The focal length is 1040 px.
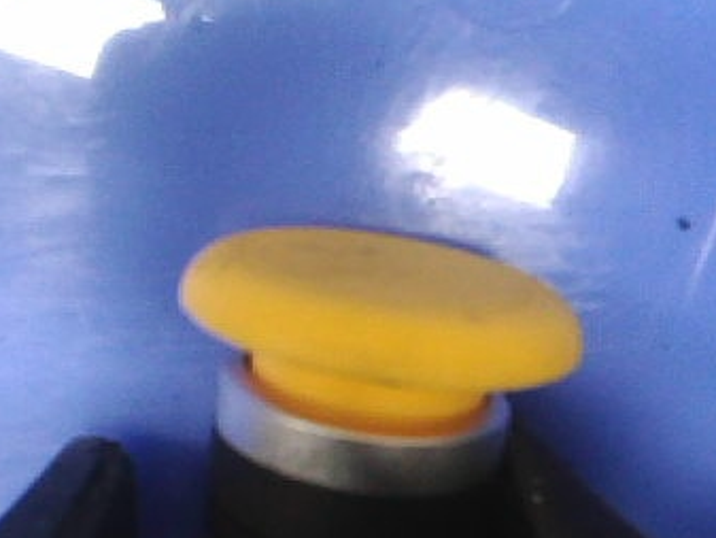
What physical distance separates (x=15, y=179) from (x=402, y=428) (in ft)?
0.19

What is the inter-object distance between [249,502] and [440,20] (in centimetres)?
6.0

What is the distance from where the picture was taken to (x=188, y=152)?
12.4cm

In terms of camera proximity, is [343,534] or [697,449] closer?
[343,534]

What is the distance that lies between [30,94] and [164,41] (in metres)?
0.02

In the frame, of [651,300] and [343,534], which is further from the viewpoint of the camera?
[651,300]

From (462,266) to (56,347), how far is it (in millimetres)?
51

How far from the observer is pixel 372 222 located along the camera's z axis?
126mm

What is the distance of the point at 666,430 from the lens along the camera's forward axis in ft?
0.43

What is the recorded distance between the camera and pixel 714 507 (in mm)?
133

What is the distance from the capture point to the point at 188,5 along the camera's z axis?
12.2cm

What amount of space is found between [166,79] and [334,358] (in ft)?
0.14

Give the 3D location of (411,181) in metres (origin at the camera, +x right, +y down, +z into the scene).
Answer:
(0.006, -0.010, 0.125)

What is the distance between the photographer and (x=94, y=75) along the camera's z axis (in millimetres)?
122

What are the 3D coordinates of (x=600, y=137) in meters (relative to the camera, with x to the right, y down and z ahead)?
(0.029, -0.016, 0.126)

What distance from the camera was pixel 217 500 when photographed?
0.347 ft

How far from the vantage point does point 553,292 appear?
11.6 cm

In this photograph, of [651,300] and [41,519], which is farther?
[651,300]

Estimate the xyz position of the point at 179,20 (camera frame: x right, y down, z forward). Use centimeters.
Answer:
(-2.1, -2.9, 12.2)

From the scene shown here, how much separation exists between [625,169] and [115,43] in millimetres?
62

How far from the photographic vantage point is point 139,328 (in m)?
0.13
